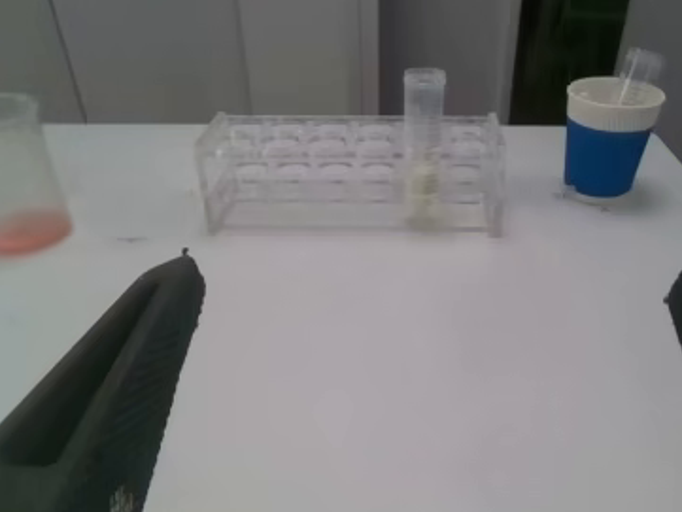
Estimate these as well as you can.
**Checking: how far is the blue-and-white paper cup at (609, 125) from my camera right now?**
The camera is 48.8 centimeters from the blue-and-white paper cup at (609, 125).

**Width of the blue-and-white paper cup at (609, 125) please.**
Something like 6.3 centimeters.

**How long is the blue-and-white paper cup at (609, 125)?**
close to 9.9 centimeters

